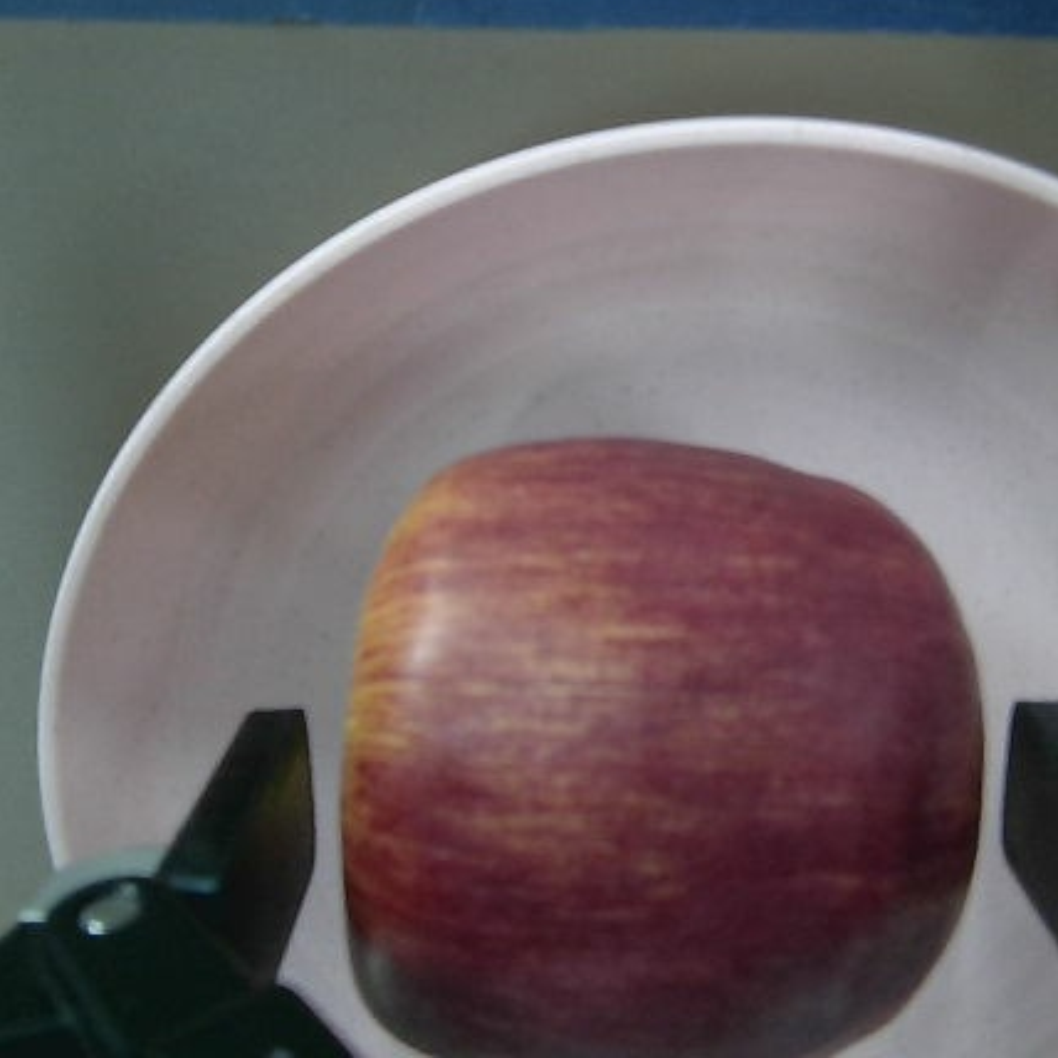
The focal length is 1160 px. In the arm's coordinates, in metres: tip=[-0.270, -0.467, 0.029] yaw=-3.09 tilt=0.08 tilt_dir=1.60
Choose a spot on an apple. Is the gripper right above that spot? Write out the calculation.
Apple: at (663, 750)
Spot straight below the gripper: (654, 741)
Offset right in the picture ≈ -0.002 m
Offset up in the picture ≈ 0.025 m
Picture right, in the arm's axes = (cos(yaw), sin(yaw)) = (cos(-3.09), sin(-3.09)) = (-0.999, -0.052)
Picture up, in the arm's axes = (-sin(yaw), cos(yaw)) = (0.052, -0.999)
Move = offset right × picture right + offset up × picture up = -0.002 × (-0.999, -0.052) + 0.025 × (0.052, -0.999) = (0.003, -0.025) m
Goal = tip + move = (-0.270, -0.467) + (0.003, -0.025) = (-0.267, -0.492) m
Length of the move = √(0.003² + (-0.025)²) = 0.025 m
Lined up (within 0.02 m)? 0.025 ≥ 0.02, so no
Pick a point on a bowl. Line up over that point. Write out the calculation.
Bowl: at (901, 315)
Spot straight below the gripper: (654, 741)
Offset right in the picture ≈ 0.034 m
Offset up in the picture ≈ 0.055 m
Picture right, in the arm's axes = (cos(yaw), sin(yaw)) = (cos(-3.09), sin(-3.09)) = (-0.999, -0.052)
Picture up, in the arm's axes = (-sin(yaw), cos(yaw)) = (0.052, -0.999)
Move = offset right × picture right + offset up × picture up = 0.034 × (-0.999, -0.052) + 0.055 × (0.052, -0.999) = (-0.031, -0.057) m
Goal = tip + move = (-0.270, -0.467) + (-0.031, -0.057) = (-0.301, -0.524) m
Length of the move = √((-0.031)² + (-0.057)²) = 0.065 m
Lined up to begin with (within 0.02 m)? 0.065 ≥ 0.02, so no
